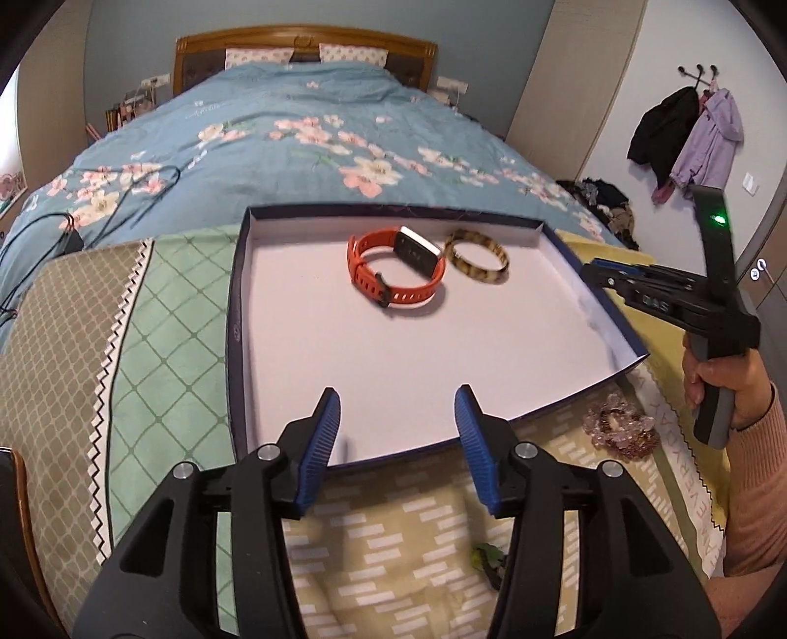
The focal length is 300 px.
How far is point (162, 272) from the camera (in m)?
0.17
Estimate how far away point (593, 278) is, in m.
0.23
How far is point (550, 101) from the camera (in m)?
1.65
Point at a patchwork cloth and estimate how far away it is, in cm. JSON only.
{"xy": [154, 400], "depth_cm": 12.0}
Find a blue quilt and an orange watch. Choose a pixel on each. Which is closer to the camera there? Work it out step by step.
Blue quilt: at (411, 152), depth ≈ 72.3 cm
Orange watch: at (416, 251), depth ≈ 22.1 cm
Comparison: 22.1 < 72.3
Closer: orange watch
